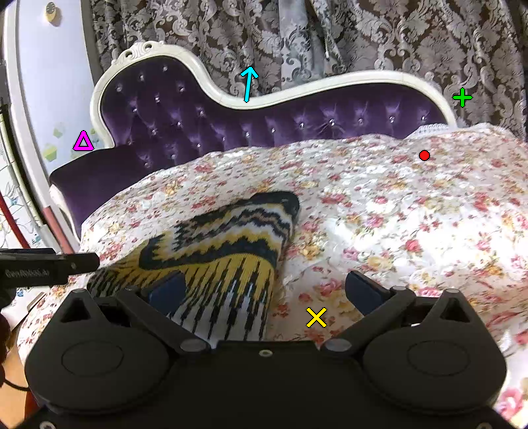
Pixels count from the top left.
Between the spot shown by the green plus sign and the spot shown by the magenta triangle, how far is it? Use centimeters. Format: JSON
{"result_cm": 134.0}
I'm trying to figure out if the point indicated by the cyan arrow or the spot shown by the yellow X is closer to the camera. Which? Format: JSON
{"result": "spot shown by the yellow X"}
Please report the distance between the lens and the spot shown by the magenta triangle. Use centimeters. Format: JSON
{"result_cm": 75.5}
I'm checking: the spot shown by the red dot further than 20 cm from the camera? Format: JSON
{"result": true}
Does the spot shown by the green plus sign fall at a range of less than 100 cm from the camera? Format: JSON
{"result": true}
